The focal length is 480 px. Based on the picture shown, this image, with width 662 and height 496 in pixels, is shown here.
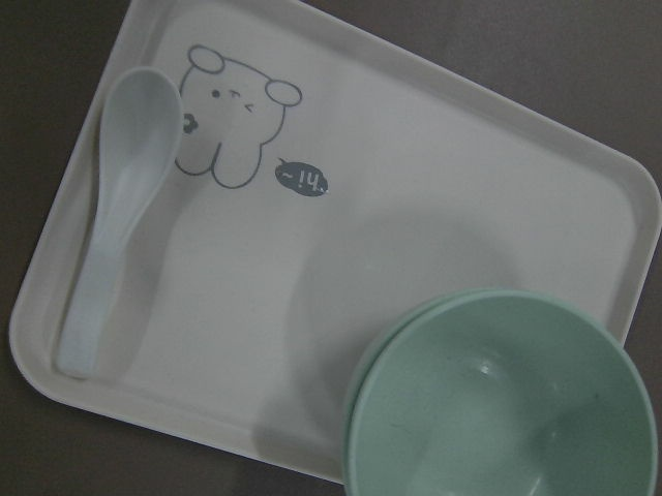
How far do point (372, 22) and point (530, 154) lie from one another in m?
0.115

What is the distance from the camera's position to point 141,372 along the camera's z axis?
0.782 ft

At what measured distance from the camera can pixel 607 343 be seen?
0.214 m

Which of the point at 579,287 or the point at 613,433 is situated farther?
the point at 579,287

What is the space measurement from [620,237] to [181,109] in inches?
10.07

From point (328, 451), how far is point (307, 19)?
0.742ft

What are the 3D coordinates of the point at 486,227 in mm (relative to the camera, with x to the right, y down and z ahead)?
(87, -13, 271)

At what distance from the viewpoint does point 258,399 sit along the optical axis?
0.249m

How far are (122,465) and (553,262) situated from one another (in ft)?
0.840

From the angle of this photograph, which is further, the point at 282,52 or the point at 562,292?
the point at 562,292

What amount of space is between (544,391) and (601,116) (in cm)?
16.4

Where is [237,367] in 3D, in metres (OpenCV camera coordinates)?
(-0.048, 0.060, 0.247)

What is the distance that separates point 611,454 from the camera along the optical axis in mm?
223

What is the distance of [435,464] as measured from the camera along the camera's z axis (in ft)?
0.820

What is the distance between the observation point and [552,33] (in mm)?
277

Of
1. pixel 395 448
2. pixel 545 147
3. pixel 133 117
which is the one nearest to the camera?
pixel 133 117

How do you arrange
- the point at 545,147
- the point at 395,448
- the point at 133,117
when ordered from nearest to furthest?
the point at 133,117 < the point at 395,448 < the point at 545,147

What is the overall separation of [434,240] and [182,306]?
13.8cm

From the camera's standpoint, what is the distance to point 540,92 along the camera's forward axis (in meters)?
0.277

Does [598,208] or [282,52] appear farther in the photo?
[598,208]

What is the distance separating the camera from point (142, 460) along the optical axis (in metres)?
0.240

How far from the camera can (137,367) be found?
23.8cm

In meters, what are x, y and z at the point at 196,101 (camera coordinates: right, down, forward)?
(-0.068, -0.075, 0.241)
